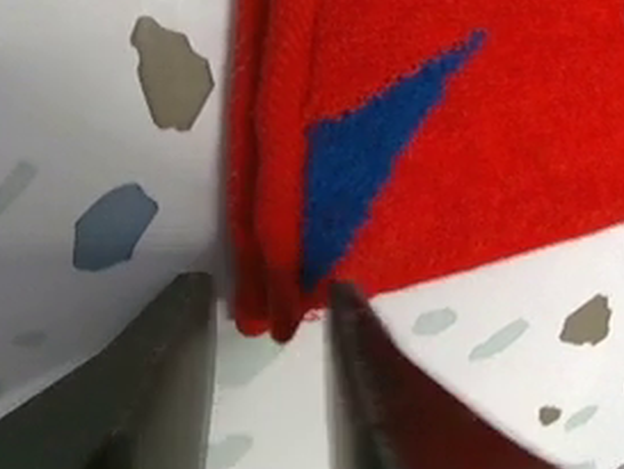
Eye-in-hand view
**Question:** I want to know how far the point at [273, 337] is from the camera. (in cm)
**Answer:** ~15.9 centimetres.

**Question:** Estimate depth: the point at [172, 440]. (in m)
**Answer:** ~0.110 metres.

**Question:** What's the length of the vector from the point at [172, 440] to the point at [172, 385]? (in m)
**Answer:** ~0.007 metres.

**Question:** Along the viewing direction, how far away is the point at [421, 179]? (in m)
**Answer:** ~0.157 metres.

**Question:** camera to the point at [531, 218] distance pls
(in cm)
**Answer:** ~17.9 centimetres.

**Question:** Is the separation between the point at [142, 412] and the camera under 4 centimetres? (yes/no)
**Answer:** No.

